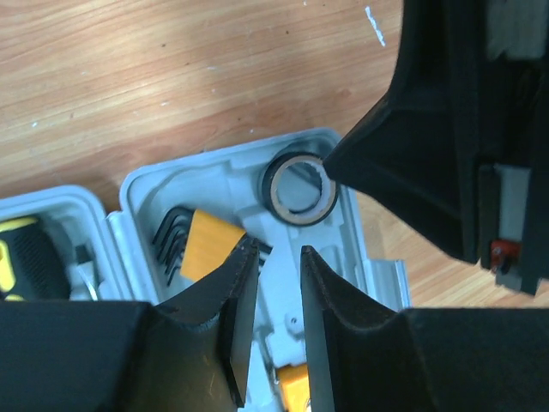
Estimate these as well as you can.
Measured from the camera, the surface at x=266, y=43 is 7.6 inches away.
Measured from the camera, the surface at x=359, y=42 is 8.2 inches away.
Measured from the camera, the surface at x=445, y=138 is 3.8 inches away.
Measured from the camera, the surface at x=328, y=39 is 8.0 inches away.
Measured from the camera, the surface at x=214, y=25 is 7.2 inches away.
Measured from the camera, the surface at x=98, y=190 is 7.0 inches away.
